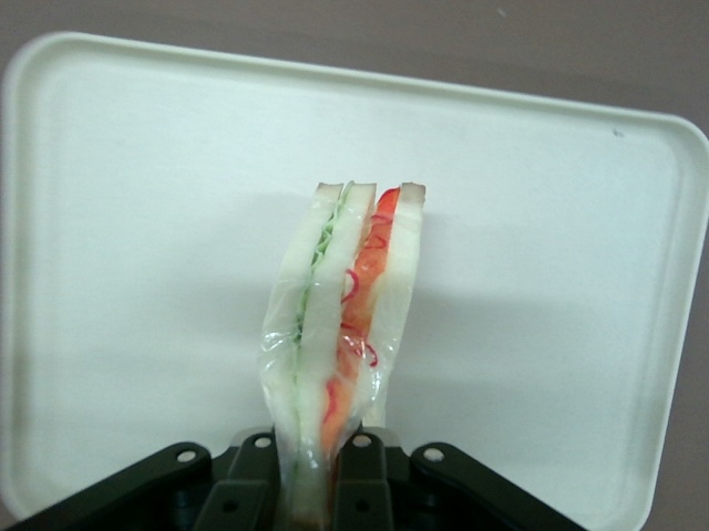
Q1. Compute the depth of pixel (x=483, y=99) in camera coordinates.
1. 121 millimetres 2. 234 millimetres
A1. 2.

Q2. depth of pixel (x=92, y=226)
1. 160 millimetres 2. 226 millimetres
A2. 2.

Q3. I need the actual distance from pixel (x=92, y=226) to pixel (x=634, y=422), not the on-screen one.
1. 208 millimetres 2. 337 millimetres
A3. 2.

